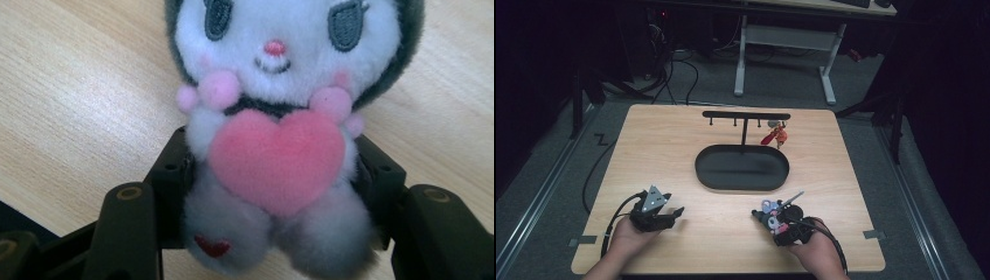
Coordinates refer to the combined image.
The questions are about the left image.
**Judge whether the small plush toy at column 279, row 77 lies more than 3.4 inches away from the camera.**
No.

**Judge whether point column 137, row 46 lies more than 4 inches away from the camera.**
Yes.

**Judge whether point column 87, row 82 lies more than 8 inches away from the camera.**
No.

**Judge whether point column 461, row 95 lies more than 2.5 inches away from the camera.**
Yes.

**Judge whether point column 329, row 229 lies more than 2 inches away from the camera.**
Yes.

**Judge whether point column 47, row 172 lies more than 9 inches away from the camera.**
No.

